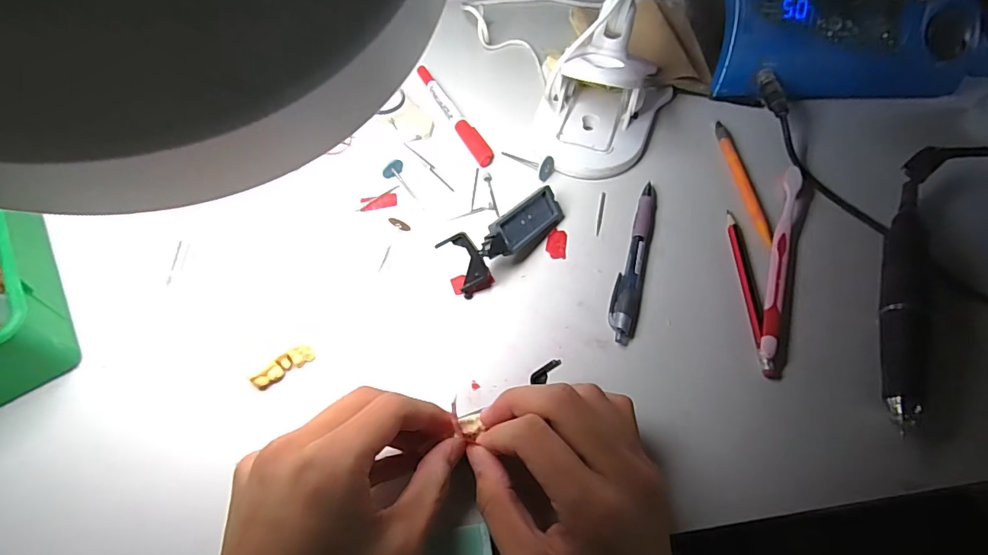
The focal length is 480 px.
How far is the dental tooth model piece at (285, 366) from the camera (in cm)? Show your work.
Opposite edges: (252, 385), (311, 348)
Physical span across the view ≈ 4.4 cm
Apparent span = √((311 − 252)² + (385 − 348)²) = 70 px
Distance from the camera = focal length × physical span ÷ apparent span = 480 × 4.4 ÷ 70 = 30.2 cm
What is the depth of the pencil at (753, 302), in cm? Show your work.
Opposite edges: (730, 211), (769, 373)
Physical span across the view ≈ 11.7 cm
Apparent span = √((769 − 730)² + (373 − 211)²) = 167 px
Distance from the camera = focal length × physical span ÷ apparent span = 480 × 11.7 ÷ 167 = 33.6 cm
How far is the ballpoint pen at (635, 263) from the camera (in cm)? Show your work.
Opposite edges: (649, 181), (617, 343)
Physical span across the view ≈ 12.0 cm
Apparent span = √((649 − 617)² + (343 − 181)²) = 165 px
Distance from the camera = focal length × physical span ÷ apparent span = 480 × 12.0 ÷ 165 = 34.9 cm
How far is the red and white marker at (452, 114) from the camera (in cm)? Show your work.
Opposite edges: (421, 65), (490, 164)
Physical span across the view ≈ 10.8 cm
Apparent span = √((490 − 421)² + (164 − 65)²) = 121 px
Distance from the camera = focal length × physical span ÷ apparent span = 480 × 10.8 ÷ 121 = 42.8 cm
